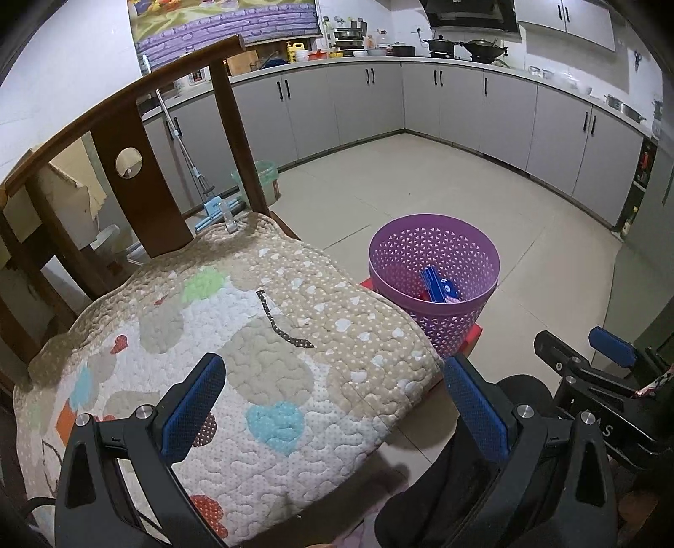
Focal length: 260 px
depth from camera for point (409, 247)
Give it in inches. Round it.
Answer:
Roughly 19 in.
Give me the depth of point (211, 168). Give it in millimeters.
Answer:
It's about 1382 mm away.
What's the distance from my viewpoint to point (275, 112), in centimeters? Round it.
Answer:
Looks like 140 cm.
